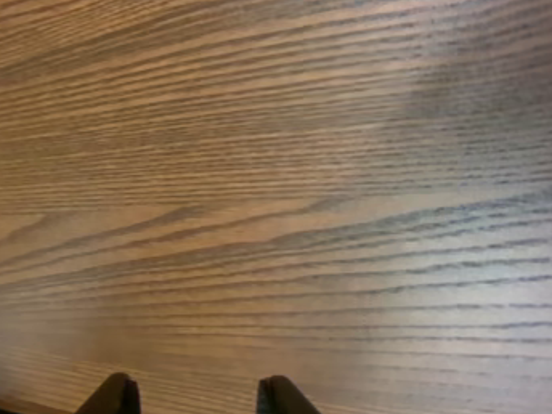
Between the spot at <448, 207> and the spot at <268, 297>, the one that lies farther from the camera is the spot at <268, 297>.
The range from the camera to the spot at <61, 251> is thirty-two centimetres.
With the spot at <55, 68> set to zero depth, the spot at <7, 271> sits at ten centimetres.
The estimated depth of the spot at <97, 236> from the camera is thirty centimetres.
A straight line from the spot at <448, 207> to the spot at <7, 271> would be thirty centimetres long.
